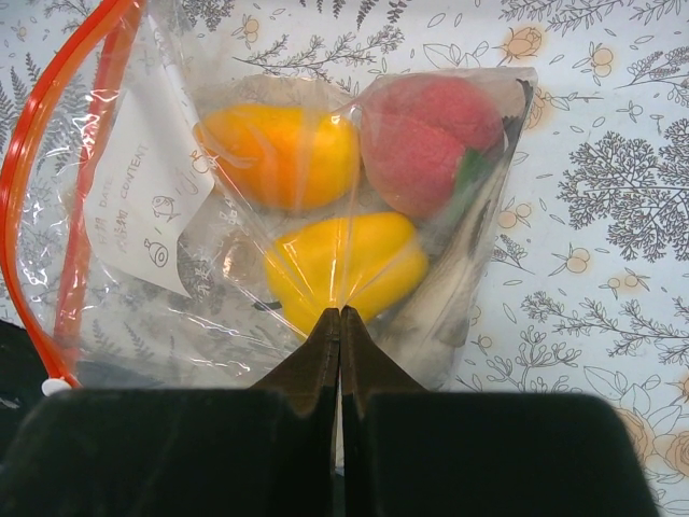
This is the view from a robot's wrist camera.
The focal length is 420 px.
Operator: For reaching the yellow pepper at pixel [342, 259], does the orange-yellow pepper at pixel [282, 156] go up or down in the picture?
Robot: down
Operator: As seen in the frame, on which horizontal side of the fingertips is the orange-yellow pepper at pixel [282, 156]?
Robot: left
Operator: Would advancing the gripper 100 mm along its pointing direction leave the fingertips short of the point level with the yellow pepper at pixel [342, 259]? Write 1 for yes and 0 for no.
Robot: 0
